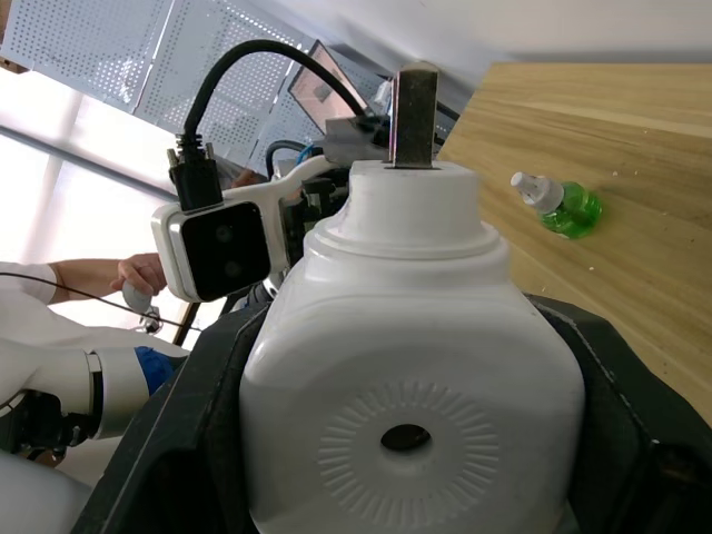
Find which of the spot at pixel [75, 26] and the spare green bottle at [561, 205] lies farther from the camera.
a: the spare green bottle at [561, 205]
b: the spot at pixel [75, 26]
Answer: b: the spot at pixel [75, 26]
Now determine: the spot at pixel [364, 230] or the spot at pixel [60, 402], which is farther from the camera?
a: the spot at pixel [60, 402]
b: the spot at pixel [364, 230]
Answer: a: the spot at pixel [60, 402]
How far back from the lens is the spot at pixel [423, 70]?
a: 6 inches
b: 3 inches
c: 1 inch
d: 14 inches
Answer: b: 3 inches
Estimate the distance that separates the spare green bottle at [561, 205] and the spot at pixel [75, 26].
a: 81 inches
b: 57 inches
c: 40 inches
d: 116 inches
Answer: b: 57 inches
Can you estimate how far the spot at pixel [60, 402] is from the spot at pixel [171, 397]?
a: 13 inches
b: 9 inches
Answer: a: 13 inches
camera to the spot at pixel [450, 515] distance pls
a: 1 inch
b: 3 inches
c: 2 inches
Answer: b: 3 inches
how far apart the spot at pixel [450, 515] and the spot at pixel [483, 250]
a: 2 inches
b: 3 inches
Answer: a: 2 inches
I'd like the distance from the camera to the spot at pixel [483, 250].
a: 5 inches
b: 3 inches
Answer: b: 3 inches
